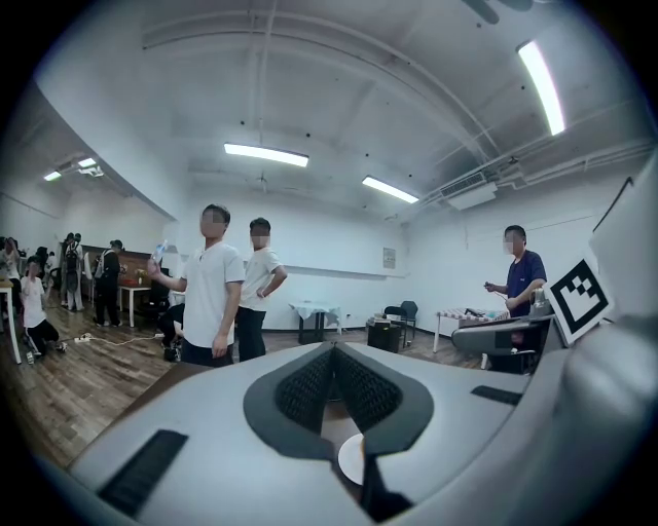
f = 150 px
Query: Find the distance between the point at x=348, y=181 and the camera. Give it in feet. Tell me briefly.
Result: Depth: 10.9 feet.
Query: Find the distance between the point at x=450, y=166 and the camera. Give it in feet. Tell me briefly.
Result: Depth: 8.0 feet.
Query: Find the distance between the point at x=378, y=316 and the camera. Give it in feet. Tell me briefly.
Result: Depth: 8.5 feet.
